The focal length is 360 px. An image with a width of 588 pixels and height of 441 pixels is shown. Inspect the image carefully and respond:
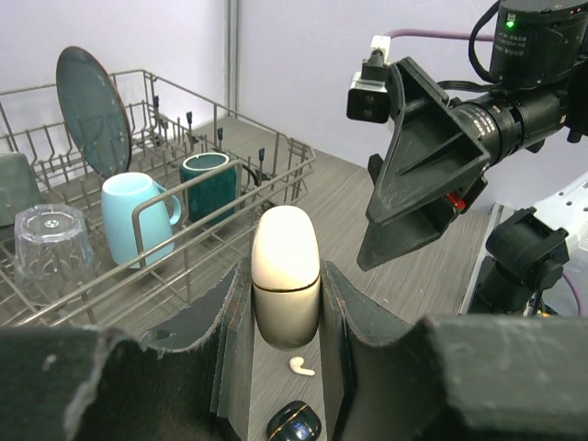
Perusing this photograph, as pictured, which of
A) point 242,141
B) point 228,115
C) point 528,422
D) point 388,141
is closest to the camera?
point 528,422

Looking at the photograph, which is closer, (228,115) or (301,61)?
(301,61)

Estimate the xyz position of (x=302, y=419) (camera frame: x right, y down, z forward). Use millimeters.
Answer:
(8, 195, 355)

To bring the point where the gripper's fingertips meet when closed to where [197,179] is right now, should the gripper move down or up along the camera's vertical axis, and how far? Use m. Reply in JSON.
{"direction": "up", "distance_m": 0.059}

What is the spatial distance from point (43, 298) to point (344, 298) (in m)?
0.419

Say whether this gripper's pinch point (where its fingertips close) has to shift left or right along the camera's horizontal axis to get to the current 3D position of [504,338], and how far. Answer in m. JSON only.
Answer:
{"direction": "right", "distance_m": 0.023}

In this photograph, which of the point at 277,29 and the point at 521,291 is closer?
the point at 521,291

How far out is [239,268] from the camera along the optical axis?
0.416 ft

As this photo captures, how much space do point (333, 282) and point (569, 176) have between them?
2.494ft

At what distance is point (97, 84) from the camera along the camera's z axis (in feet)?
1.766

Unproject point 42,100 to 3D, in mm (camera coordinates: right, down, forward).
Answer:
(-438, -211, 619)

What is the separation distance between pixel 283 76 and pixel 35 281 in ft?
2.335

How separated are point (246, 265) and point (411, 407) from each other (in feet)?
0.307

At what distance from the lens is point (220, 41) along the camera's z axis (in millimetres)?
906

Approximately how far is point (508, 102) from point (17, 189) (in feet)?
1.877

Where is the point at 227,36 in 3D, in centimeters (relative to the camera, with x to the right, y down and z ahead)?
(-17.1, -47.2, 90.8)

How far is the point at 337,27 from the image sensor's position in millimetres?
767

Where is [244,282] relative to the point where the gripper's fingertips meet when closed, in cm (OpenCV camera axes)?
(-1.2, 0.1, -3.6)

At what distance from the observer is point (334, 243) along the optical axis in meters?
0.613

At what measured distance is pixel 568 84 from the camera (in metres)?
0.287

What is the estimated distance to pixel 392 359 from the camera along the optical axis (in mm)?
43

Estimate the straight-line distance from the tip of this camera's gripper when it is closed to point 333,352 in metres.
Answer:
0.063

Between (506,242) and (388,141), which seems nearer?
(506,242)

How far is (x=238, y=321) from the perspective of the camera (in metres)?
0.090

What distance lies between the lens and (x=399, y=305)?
522 mm

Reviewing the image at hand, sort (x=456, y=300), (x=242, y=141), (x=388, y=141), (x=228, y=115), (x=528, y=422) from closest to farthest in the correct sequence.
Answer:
(x=528, y=422) < (x=456, y=300) < (x=388, y=141) < (x=242, y=141) < (x=228, y=115)

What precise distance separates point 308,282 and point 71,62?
61.1 centimetres
